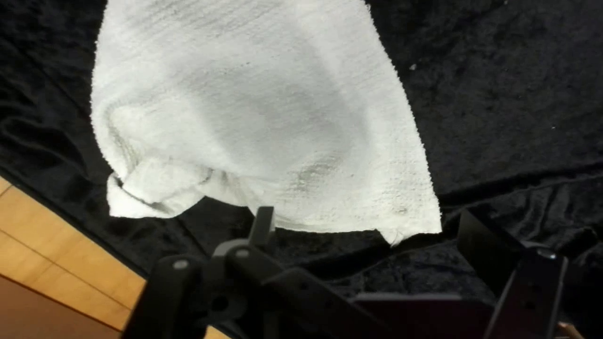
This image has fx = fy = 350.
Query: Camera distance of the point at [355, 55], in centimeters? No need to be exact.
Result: 23 cm
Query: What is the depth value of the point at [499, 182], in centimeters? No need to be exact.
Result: 31 cm
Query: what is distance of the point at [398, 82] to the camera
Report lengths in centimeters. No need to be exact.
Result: 25 cm
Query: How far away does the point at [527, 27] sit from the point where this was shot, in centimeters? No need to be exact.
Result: 25 cm
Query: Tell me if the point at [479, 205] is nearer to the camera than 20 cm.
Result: No
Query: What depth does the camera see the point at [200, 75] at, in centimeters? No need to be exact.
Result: 21 cm
